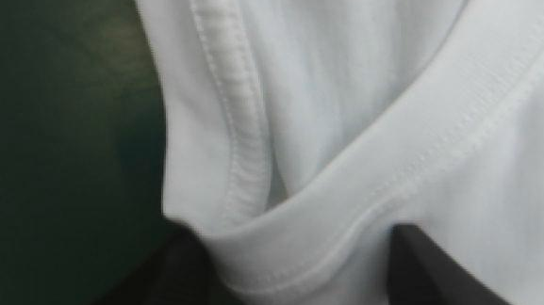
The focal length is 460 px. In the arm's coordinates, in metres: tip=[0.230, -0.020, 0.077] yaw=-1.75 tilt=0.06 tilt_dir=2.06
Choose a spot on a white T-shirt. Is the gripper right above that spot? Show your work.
White T-shirt: pixel (363, 82)
Where the gripper would land: (303, 257)
Error right in the image ≈ 0.014 m
Error up in the image ≈ 0.045 m
Image right, in the arm's axes = (cos(yaw), sin(yaw)) = (cos(-1.75), sin(-1.75)) = (-0.178, -0.984)
Image up, in the arm's axes = (-sin(yaw), cos(yaw)) = (0.984, -0.178)
Move = error right × image right + error up × image up = 0.014 × (-0.178, -0.984) + 0.045 × (0.984, -0.178) = (0.042, -0.022) m
Target = tip + move = (0.230, -0.020) + (0.042, -0.022) = (0.272, -0.042) m
Length of the move = √(0.042² + (-0.022)²) = 0.047 m
Lined up (within 0.02 m)? 0.047 ≥ 0.02, so no
